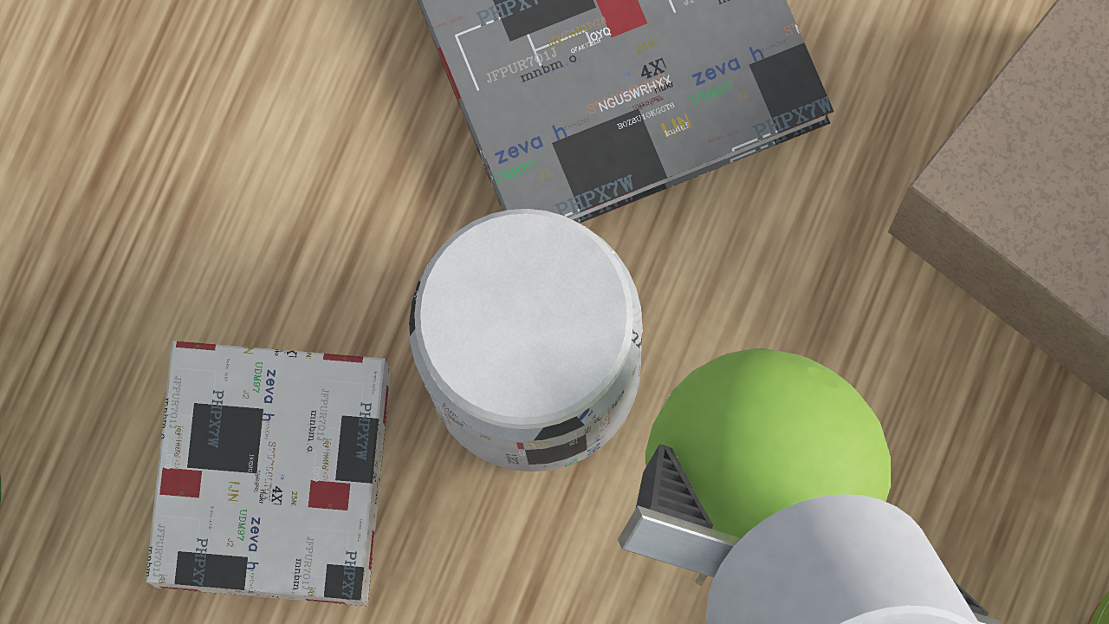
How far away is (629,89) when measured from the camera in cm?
103.8

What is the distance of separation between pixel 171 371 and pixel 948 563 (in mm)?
276

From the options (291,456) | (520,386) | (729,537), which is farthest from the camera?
(291,456)

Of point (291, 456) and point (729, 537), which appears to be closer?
point (729, 537)

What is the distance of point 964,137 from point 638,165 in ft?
0.401

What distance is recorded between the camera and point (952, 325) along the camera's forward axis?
104.1 cm

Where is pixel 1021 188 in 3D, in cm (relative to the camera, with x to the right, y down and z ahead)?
(15.3, -4.0, 96.9)

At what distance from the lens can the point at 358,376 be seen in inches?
39.87

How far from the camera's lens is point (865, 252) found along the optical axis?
1.046 m

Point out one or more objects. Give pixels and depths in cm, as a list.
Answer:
- box (269, 473): 100.8 cm

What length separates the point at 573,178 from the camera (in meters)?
1.034

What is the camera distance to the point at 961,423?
3.395 feet

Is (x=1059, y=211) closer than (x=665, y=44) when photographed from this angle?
Yes

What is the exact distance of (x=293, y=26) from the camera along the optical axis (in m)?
1.064

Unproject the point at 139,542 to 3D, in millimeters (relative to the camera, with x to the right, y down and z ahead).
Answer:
(-145, 80, 1034)

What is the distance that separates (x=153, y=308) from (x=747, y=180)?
0.215 m

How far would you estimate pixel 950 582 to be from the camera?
0.835 meters

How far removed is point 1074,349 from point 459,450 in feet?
0.705
